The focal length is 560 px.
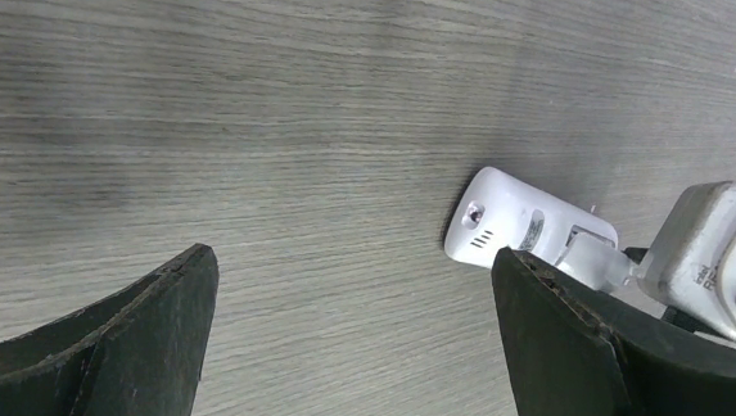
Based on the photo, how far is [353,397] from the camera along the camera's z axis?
0.26 metres

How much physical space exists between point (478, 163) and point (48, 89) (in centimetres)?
17.5

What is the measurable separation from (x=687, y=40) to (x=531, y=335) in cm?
29.9

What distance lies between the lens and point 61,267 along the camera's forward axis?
0.16m

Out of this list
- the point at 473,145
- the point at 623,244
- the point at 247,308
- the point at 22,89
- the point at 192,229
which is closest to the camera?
the point at 22,89

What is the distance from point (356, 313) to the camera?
24.2 centimetres

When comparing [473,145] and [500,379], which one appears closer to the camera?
[473,145]

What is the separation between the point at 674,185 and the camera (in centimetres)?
39.9

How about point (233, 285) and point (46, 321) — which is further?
point (233, 285)

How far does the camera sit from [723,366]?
0.221ft

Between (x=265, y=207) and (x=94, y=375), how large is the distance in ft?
0.38

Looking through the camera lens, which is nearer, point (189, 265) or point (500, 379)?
point (189, 265)

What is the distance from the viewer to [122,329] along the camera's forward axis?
90mm

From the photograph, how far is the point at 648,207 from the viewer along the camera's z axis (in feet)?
1.26

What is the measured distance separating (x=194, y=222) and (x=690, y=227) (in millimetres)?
154

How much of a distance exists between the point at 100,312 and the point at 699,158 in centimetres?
43.5

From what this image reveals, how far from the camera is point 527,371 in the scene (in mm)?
121

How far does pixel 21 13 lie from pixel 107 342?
0.300 ft

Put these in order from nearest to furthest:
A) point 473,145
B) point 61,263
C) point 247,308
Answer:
point 61,263, point 247,308, point 473,145

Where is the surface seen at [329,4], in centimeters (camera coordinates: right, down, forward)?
(-1.3, -6.6, 17.8)

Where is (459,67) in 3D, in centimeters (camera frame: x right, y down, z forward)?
(3.7, -5.7, 22.4)

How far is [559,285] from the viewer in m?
0.11

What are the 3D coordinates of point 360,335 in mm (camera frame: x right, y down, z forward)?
(-3, 56, 248)
